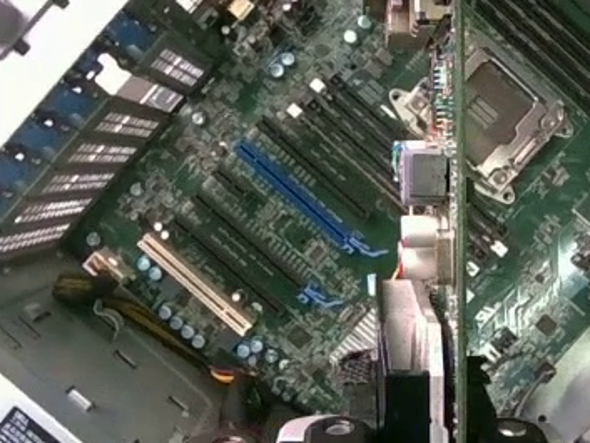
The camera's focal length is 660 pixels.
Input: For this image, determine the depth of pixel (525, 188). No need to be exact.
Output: 402 mm
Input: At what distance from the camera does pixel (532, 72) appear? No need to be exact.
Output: 395 mm
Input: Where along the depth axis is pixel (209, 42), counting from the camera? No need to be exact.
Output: 403 mm
